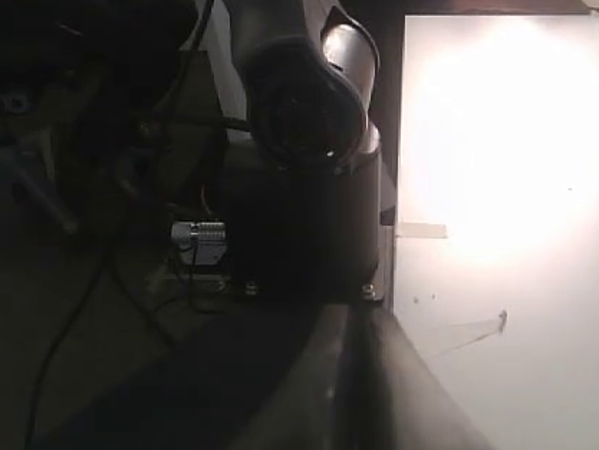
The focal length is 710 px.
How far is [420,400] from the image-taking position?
8.7 cm

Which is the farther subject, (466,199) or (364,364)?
(466,199)

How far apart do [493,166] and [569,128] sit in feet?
0.370

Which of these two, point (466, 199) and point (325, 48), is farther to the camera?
point (466, 199)

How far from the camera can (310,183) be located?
15.54 inches

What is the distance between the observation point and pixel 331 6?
0.400m

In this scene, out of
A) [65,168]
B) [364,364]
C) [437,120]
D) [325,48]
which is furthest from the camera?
[65,168]

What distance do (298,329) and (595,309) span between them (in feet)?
0.620

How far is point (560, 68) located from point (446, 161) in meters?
0.282

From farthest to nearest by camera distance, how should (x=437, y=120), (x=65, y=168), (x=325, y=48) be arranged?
(x=65, y=168)
(x=437, y=120)
(x=325, y=48)

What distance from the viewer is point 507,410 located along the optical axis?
381mm

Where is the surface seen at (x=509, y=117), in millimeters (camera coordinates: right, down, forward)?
(213, -109, 700)

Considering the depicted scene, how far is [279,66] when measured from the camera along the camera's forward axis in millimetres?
350

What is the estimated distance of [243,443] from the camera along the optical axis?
0.078 meters

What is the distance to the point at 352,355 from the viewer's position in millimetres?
98

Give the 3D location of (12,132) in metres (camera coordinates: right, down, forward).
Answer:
(-0.666, -0.217, 1.710)

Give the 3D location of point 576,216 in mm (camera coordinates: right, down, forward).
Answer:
(215, -6, 537)

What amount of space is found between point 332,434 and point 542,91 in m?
0.741

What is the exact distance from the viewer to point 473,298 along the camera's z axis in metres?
0.464

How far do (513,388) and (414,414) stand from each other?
0.335 m

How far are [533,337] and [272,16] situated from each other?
24.4 cm

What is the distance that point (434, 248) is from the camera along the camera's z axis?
0.517 meters

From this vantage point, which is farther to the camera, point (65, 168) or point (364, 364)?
point (65, 168)
